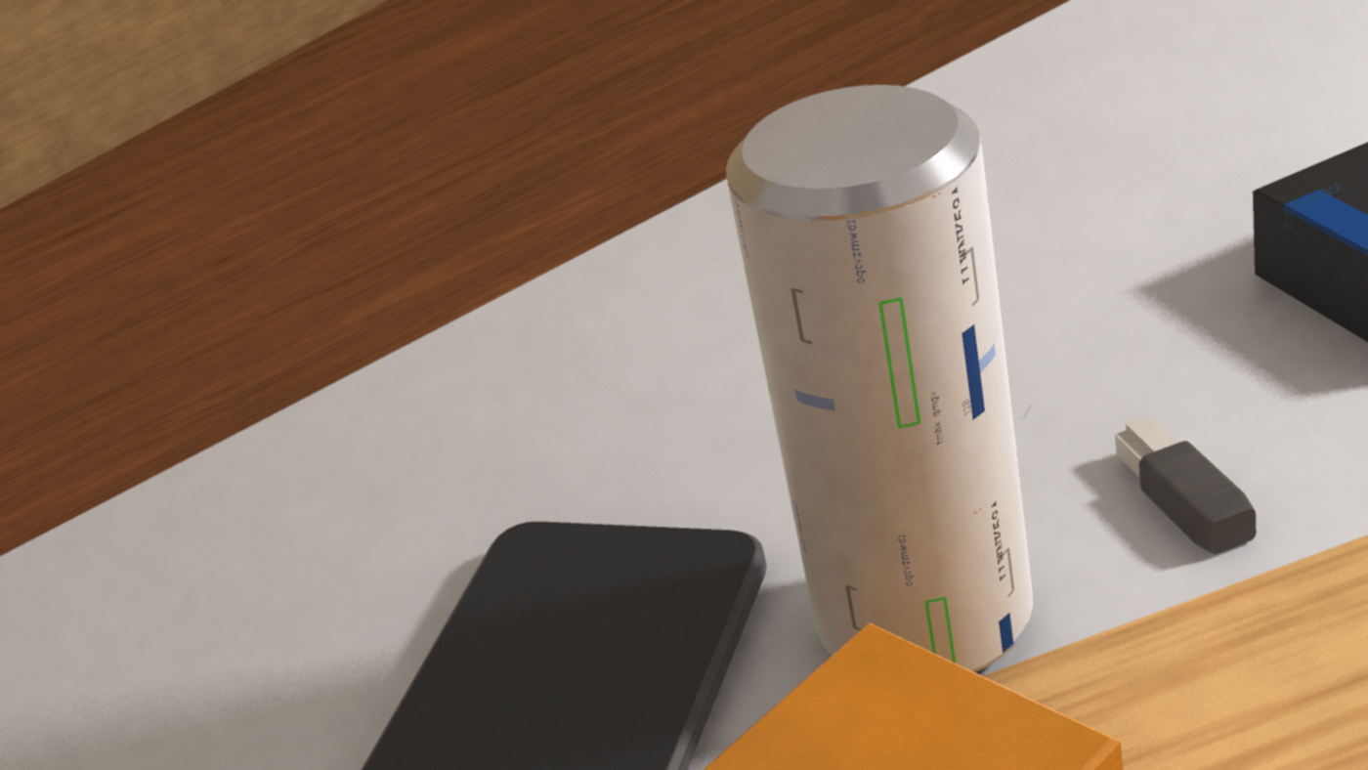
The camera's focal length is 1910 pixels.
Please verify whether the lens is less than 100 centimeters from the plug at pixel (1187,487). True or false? True
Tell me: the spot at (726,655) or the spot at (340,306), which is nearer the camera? The spot at (726,655)
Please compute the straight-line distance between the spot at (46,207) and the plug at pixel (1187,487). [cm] Approximately 254.9 centimeters
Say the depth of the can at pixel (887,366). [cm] Approximately 39.4 centimeters
